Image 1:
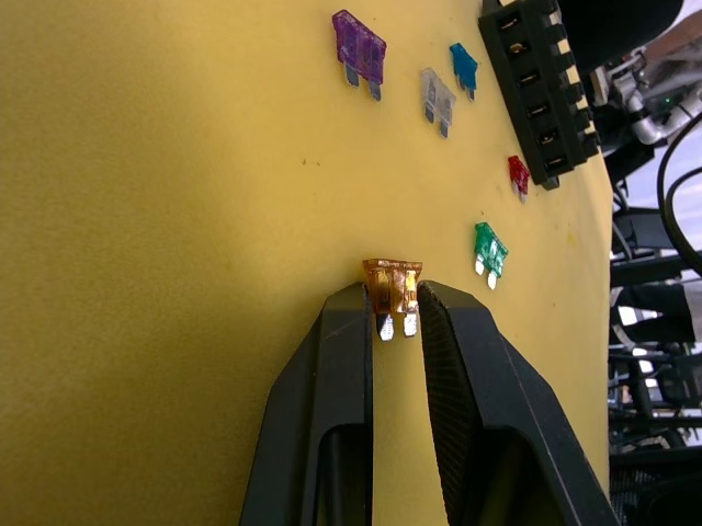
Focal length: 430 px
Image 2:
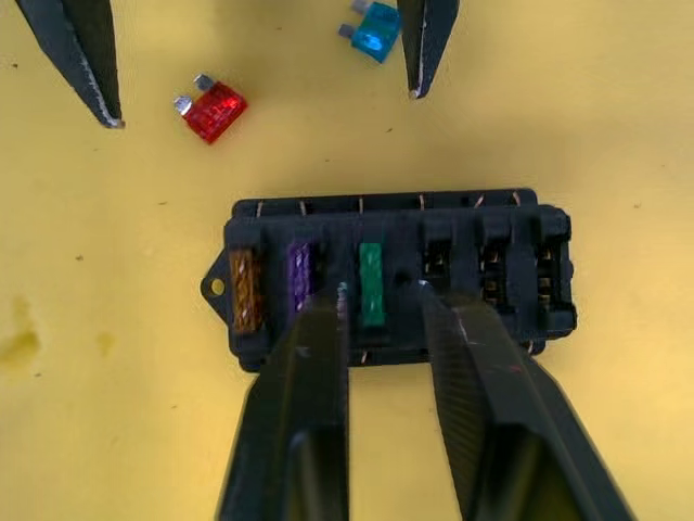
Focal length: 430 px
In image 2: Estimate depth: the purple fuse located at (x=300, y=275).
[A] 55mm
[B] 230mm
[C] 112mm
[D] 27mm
[C]
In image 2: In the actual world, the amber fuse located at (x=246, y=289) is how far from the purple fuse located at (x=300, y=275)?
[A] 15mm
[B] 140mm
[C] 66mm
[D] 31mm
[A]
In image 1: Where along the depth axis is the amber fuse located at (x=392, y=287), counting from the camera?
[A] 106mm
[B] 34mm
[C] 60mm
[A]
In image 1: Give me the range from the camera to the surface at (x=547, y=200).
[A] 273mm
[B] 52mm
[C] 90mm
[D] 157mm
[A]
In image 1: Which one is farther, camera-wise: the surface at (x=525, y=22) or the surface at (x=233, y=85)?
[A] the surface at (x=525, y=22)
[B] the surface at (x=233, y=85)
[A]
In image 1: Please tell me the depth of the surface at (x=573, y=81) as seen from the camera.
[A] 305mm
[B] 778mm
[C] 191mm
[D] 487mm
[A]
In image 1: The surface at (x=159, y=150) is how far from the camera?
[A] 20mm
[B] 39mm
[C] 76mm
[C]
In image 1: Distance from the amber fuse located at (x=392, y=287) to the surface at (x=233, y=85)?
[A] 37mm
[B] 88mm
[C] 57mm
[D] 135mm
[C]
